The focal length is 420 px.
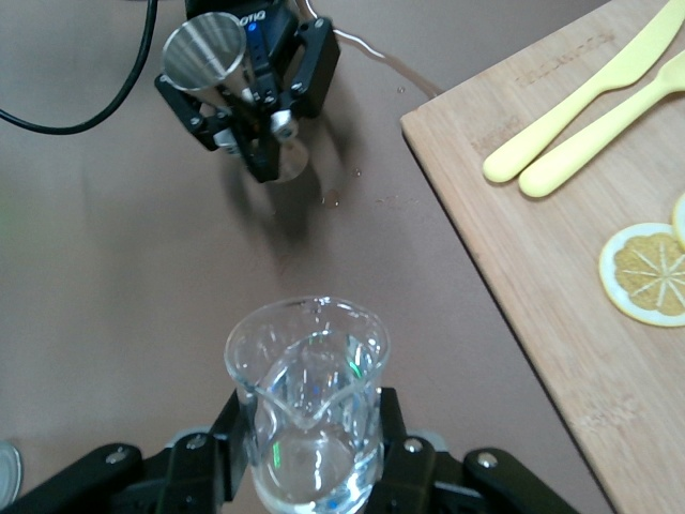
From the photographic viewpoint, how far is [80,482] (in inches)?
3.89

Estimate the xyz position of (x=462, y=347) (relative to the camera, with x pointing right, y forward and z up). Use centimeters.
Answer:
(7.6, 26.7, -5.7)

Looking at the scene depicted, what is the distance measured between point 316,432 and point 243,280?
22.8 centimetres

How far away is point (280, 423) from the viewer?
0.13 m

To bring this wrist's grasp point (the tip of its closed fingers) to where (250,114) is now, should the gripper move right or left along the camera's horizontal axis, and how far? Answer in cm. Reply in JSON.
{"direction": "left", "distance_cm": 4.1}

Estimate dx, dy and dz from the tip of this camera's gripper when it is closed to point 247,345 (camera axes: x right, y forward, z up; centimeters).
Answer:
(-2.9, 0.5, 2.4)

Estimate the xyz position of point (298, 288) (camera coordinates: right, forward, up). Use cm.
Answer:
(-3.6, 32.0, -2.3)

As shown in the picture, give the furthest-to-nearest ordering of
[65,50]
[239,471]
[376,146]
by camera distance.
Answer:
1. [65,50]
2. [376,146]
3. [239,471]

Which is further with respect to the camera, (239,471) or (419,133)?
(419,133)

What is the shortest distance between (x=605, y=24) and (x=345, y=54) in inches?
8.08

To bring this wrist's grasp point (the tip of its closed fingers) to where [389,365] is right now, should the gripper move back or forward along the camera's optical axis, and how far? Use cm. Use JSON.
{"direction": "forward", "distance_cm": 11.5}

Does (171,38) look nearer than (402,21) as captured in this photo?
Yes

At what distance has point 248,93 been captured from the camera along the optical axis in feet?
0.73

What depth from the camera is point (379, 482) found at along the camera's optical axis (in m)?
0.09

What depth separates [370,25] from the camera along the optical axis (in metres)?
0.38

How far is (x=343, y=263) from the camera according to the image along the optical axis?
313mm

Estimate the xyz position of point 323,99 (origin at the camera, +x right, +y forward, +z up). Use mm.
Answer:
(-12, 238, 92)

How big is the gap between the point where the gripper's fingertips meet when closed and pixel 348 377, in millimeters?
24

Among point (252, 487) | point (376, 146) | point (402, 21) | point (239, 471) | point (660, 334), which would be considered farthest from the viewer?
point (402, 21)

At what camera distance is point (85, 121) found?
0.48 metres

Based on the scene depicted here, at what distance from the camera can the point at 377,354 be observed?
17.4 cm

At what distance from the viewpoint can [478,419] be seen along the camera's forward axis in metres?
0.25

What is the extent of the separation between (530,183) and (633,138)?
6.8 cm

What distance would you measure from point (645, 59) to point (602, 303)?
0.16 m

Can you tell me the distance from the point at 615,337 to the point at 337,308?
15.5 centimetres

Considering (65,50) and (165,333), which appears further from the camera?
(65,50)

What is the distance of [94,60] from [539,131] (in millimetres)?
533
